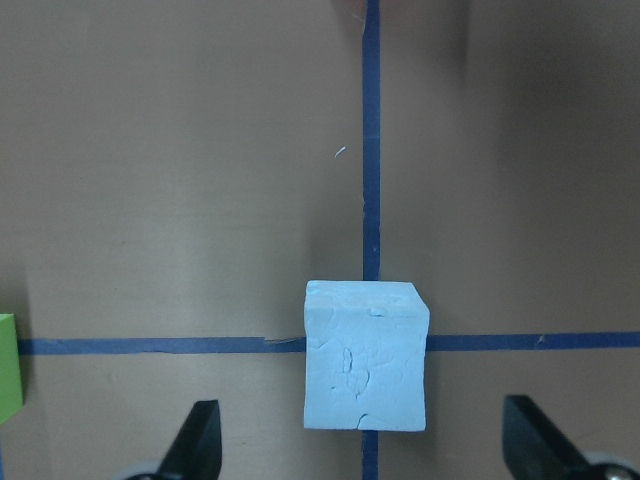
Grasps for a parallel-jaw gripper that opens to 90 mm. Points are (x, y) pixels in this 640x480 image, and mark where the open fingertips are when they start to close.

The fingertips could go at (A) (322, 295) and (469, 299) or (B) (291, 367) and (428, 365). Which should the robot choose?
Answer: B

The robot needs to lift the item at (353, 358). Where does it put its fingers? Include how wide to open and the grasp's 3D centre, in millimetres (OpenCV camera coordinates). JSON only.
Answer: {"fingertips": [[289, 344], [433, 348]], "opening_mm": 77, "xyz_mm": [21, 56, 248]}

